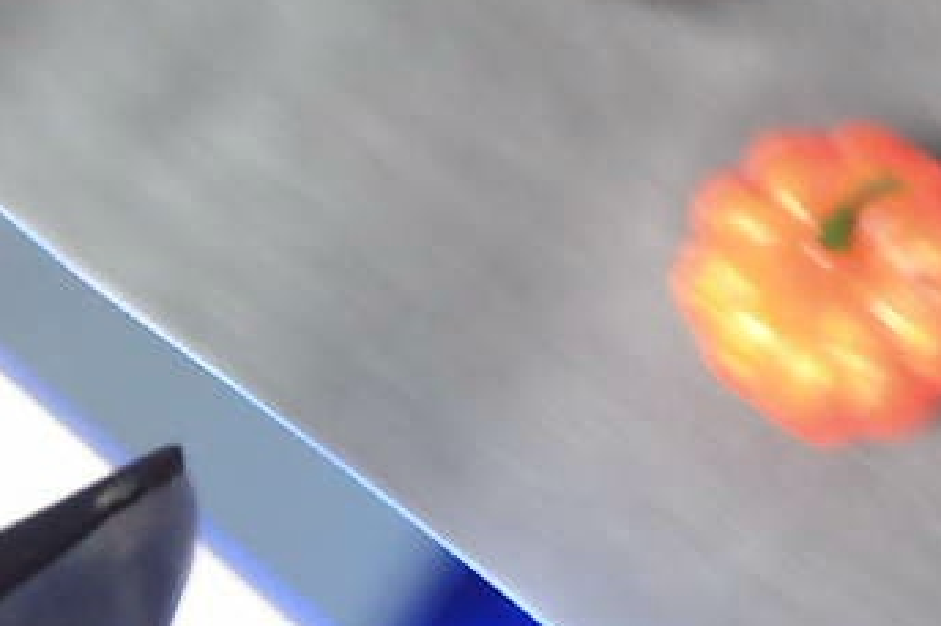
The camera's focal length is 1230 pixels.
the orange pumpkin left or right of hand: Right
fingertip plane to the orange pumpkin: 158 mm
